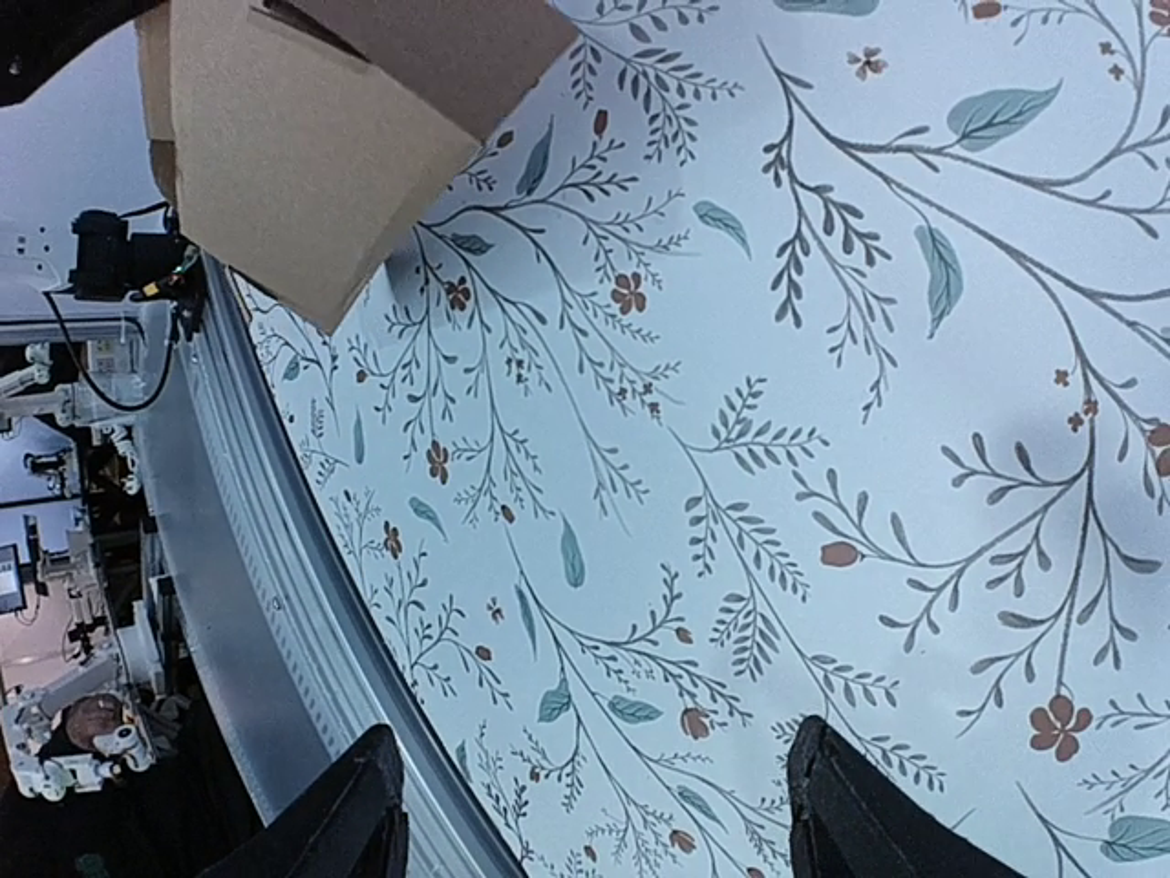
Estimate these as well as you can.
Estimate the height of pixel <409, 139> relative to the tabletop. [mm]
81 mm
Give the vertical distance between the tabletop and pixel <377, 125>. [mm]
87 mm
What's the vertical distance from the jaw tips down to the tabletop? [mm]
94 mm
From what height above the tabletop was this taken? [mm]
161 mm
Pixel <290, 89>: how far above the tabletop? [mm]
105 mm
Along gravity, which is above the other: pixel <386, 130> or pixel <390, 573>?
pixel <386, 130>
